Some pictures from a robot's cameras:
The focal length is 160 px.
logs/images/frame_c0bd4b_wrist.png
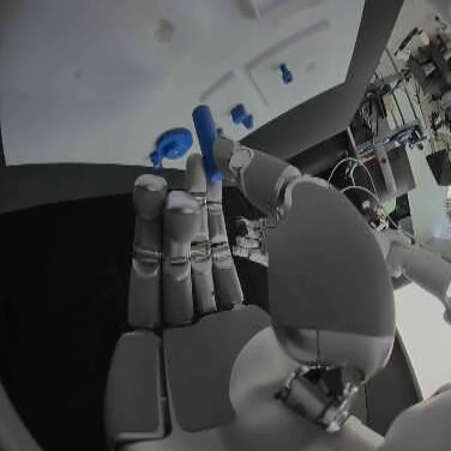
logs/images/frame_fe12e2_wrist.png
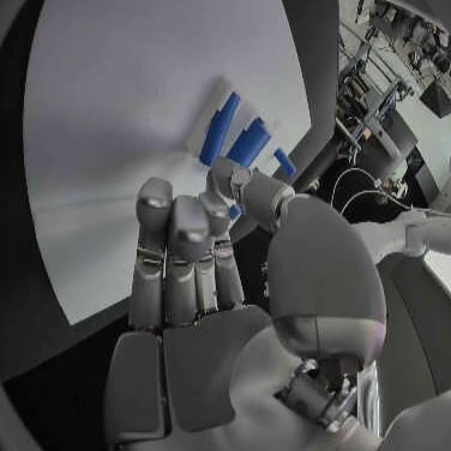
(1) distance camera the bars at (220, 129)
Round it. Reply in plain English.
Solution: It's about 4 inches away.
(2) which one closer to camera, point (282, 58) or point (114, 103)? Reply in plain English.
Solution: Point (114, 103), it seems.
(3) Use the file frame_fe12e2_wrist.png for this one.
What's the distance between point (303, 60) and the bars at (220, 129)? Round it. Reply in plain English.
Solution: Around 5 inches, point to point.
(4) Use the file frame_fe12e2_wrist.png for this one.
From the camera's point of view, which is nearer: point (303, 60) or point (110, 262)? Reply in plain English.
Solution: The closer one is point (303, 60).
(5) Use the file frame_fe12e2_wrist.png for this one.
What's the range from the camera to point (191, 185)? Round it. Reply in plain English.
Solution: Point (191, 185) sits about 7 inches away.
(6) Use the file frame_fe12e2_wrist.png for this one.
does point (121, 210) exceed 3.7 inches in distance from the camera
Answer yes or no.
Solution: yes
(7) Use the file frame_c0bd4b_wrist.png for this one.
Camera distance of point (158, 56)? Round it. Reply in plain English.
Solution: It's 4 inches away.
